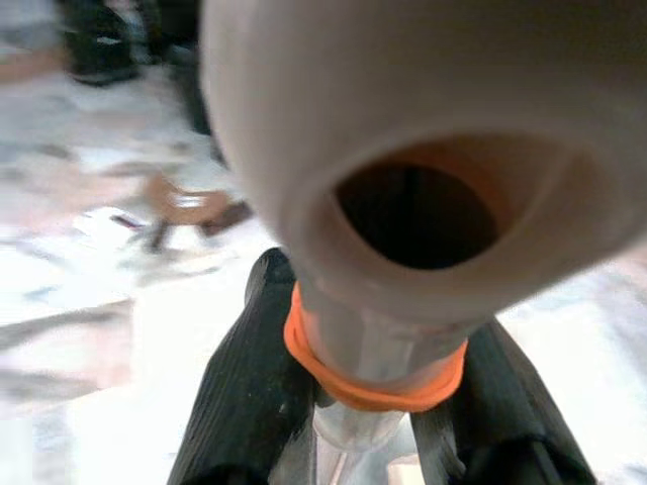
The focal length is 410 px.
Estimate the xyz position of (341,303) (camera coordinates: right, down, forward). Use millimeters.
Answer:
(2, 7, 49)

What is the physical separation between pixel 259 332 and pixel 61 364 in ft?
3.39

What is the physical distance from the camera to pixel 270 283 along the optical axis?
7.7 centimetres

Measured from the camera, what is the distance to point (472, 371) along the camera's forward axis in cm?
6.1

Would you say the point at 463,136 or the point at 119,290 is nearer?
the point at 463,136

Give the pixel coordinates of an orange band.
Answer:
(375, 389)

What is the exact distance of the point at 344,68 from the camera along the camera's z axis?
41 mm

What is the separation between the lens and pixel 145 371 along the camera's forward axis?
0.88 meters

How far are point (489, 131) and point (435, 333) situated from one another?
23mm

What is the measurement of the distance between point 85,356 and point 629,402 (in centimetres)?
115.5

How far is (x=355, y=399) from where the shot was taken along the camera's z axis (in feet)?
0.19

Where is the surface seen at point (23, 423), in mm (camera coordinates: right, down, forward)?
(-596, 355, 806)

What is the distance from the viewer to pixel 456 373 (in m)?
0.06

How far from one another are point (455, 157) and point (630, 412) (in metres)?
1.04

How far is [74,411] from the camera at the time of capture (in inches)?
32.28

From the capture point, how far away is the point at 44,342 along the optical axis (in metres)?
0.93

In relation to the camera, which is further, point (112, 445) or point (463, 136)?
point (112, 445)

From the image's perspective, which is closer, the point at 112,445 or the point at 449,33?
the point at 449,33
